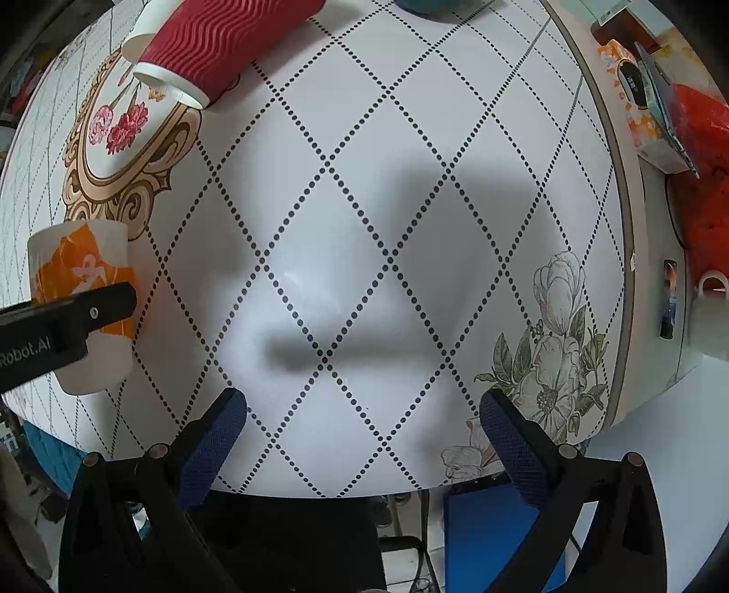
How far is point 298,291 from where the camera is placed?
150 mm

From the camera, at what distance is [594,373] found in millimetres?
167

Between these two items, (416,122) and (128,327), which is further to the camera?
(416,122)

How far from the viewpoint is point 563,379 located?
0.541ft

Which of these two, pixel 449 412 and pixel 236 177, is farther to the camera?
pixel 449 412

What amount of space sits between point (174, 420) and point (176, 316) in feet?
0.25

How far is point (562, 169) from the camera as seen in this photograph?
14.7cm

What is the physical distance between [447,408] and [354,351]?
69 mm

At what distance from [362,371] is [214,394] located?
9.5 cm

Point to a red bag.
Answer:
[702,151]

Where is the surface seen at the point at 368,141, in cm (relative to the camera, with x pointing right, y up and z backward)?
(0.3, 9.7, -14.1)

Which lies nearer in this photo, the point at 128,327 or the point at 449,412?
the point at 128,327

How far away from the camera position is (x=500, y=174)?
0.481 feet

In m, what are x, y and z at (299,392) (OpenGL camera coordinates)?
(-0.037, -0.047, -0.156)

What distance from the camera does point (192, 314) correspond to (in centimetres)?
14.8

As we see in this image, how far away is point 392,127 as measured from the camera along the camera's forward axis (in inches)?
5.53

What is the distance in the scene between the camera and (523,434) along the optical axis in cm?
7.4

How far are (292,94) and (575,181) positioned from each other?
0.21 metres

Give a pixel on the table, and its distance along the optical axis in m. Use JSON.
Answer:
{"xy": [364, 205], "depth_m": 0.146}
